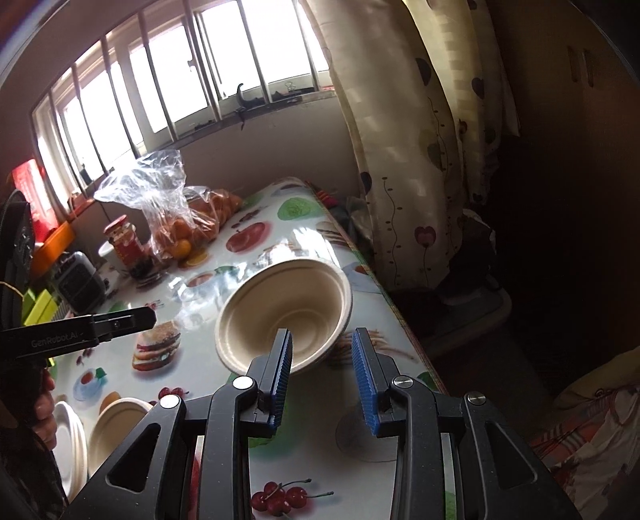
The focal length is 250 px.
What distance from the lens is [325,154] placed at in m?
0.630

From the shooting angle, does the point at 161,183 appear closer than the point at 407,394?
No

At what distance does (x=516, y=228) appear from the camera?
1.839ft

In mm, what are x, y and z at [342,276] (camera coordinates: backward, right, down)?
(-212, 20, 3)

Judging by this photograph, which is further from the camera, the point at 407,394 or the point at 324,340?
the point at 324,340

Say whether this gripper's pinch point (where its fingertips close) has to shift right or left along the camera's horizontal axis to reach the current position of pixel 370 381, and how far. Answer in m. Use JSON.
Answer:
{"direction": "right", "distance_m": 0.017}

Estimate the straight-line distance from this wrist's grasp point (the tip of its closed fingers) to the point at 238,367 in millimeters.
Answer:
90

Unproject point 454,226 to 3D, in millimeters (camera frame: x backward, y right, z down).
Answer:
(-454, 281, -95)

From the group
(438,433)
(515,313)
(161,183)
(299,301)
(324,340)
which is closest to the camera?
(438,433)

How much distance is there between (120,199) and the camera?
413 millimetres

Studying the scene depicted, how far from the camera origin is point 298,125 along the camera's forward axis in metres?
0.575

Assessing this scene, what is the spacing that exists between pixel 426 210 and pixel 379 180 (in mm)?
102

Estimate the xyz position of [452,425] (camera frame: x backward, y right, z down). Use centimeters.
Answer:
(-6.0, 4.3, 5.0)

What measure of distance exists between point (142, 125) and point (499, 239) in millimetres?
1192

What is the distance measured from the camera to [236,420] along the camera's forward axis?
0.198 ft

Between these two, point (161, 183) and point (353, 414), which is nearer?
point (353, 414)

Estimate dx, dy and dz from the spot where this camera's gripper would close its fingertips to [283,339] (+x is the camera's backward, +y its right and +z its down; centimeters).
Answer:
(2.1, -1.7, -0.6)

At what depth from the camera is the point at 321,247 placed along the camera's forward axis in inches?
13.49

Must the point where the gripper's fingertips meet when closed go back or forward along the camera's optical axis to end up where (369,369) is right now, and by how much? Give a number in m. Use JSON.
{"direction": "back", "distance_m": 0.041}

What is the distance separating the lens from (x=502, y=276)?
2.013 ft

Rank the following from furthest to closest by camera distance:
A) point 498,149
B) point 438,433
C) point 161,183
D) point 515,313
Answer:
1. point 515,313
2. point 498,149
3. point 161,183
4. point 438,433

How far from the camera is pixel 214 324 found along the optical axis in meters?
0.291

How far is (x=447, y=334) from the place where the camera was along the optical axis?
0.536 m

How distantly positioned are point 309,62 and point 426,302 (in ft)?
2.373

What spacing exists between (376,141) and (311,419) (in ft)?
1.385

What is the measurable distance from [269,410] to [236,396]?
0.012 meters

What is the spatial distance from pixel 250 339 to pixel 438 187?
0.371 metres
